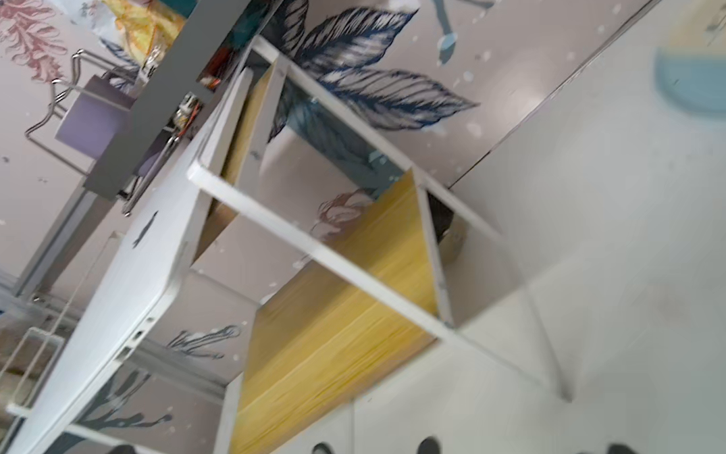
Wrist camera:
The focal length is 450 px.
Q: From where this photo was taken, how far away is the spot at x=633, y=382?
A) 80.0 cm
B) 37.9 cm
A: B)
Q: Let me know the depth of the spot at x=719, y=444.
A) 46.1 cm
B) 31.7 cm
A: B)
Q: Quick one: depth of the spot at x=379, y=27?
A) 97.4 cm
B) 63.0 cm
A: B)
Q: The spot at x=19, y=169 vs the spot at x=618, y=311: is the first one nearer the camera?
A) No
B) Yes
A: A)
